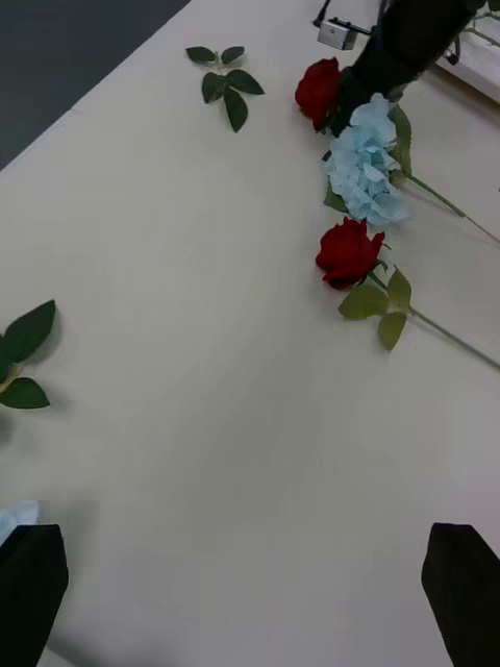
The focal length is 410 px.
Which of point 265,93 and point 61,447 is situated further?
point 265,93

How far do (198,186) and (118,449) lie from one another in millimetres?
334

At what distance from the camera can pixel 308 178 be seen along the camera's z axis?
1.866ft

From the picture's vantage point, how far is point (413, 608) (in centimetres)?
40.3

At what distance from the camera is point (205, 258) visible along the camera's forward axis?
19.27 inches

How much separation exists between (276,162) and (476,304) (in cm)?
33.9

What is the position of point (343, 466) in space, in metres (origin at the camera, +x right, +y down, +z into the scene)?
(0.102, 0.142, 0.438)

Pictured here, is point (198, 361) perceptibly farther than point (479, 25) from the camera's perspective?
No

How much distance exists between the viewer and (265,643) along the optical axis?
36.5 centimetres

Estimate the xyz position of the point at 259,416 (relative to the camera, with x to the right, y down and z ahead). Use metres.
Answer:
(0.013, 0.088, 0.437)

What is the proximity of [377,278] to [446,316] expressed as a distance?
10.7 cm

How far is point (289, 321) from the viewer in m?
0.48

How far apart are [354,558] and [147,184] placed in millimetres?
483

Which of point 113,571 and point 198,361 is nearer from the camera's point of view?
point 113,571

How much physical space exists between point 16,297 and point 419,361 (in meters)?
0.47

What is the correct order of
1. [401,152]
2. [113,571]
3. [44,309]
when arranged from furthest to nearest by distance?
1. [401,152]
2. [44,309]
3. [113,571]

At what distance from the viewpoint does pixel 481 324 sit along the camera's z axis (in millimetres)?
545

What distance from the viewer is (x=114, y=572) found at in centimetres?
35.9

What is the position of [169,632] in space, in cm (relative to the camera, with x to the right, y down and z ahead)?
(-6.8, 26.1, 35.3)

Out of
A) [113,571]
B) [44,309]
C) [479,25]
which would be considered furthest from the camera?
[479,25]

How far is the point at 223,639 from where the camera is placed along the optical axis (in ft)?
1.18

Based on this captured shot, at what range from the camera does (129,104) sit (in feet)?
1.79

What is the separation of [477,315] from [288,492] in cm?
35.5
